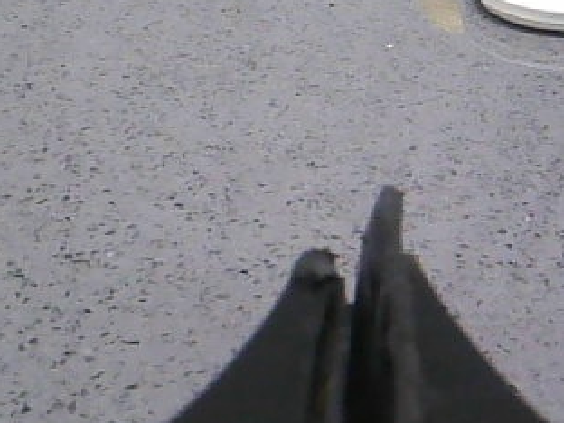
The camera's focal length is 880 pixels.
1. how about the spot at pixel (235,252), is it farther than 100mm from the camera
yep
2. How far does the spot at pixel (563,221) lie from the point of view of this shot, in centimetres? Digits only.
28.2
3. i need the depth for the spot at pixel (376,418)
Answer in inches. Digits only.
3.6
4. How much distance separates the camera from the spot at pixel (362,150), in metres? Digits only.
0.312
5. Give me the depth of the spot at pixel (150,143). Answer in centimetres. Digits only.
30.5
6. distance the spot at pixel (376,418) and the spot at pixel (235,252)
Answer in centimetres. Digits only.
16.6
